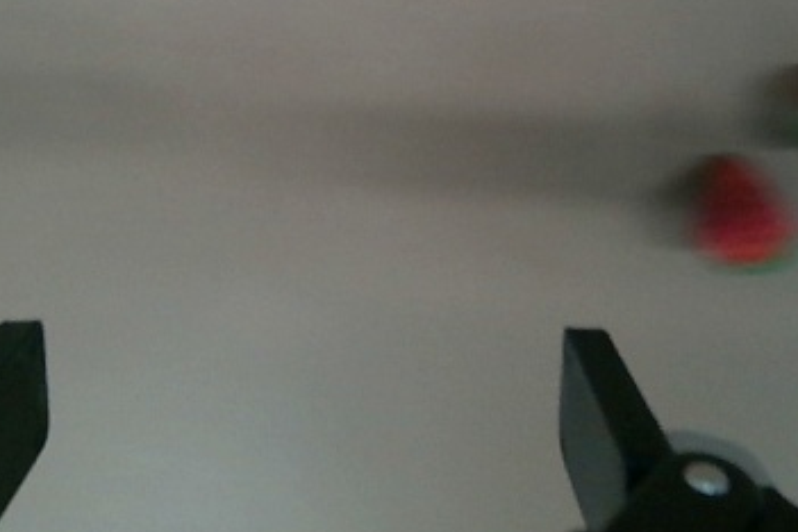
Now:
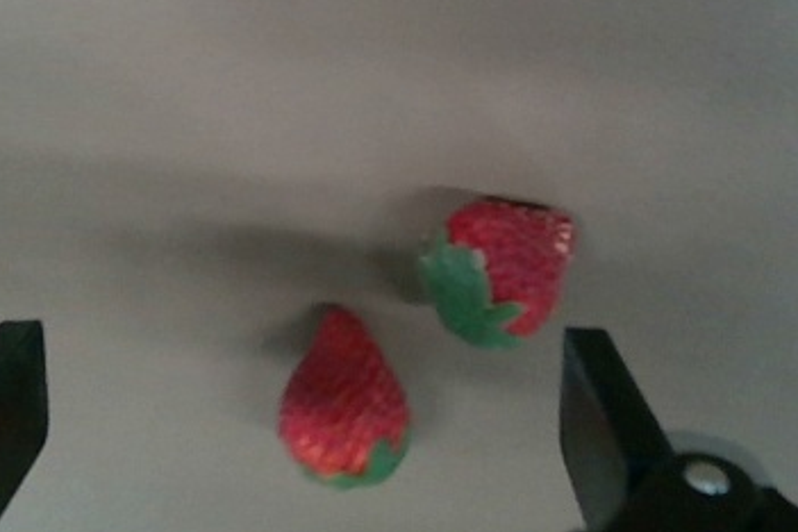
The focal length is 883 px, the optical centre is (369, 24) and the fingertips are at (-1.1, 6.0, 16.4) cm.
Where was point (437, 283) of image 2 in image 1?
out of view
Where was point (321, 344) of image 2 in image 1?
[723, 181]
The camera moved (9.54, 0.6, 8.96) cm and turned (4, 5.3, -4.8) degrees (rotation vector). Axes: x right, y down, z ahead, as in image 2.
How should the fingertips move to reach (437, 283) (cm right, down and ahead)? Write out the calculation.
Match in image 1: out of view, so can't triangulate
Estimated depth ~ 19.2 cm
Right of the camera = (x - centre x) * depth / focal length = (437 - 369) * 19.2 / 883 = 1.5 cm
Down from the camera = (y - centre y) * depth / focal length = (283 - 24) * 19.2 / 883 = 5.6 cm
Offset = (right, down, depth) - fingertips = (1.5, 5.6, 19.2) - (-1.1, 6.0, 16.4) = (2.6, -0.4, 2.8) cm
Between the fingers? no
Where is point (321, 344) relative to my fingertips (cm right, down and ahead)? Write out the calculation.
Match in image 1: (723, 181)
Lens distortion: small
Without the rotation = (723, 181) rotated by (-4, -5.3, 4.8) degrees = (620, 265)
Shift in x = 620 - 321 = 299 px
Pixels from centre = 620 - 369 = 251 px
Depth = (focal length * move right - pixels from centre * move ahead) / shift = (883 * 9.54 - 251 * 8.96) / 299 = (8423.82 - 2248.96) / 299 = 6174.86 / 299 = 20.7 cm
Right of the camera = (x - centre x) * depth / focal length = (321 - 369) * 20.7 / 883 = -1.1 cm
Down from the camera = (y - centre y) * depth / focal length = (344 - 24) * 20.7 / 883 = 7.5 cm
Offset = (right, down, depth) - fingertips = (-1.1, 7.5, 20.7) - (-1.1, 6.0, 16.4) = (0.0, 1.5, 4.3) cm
Between the fingers? no
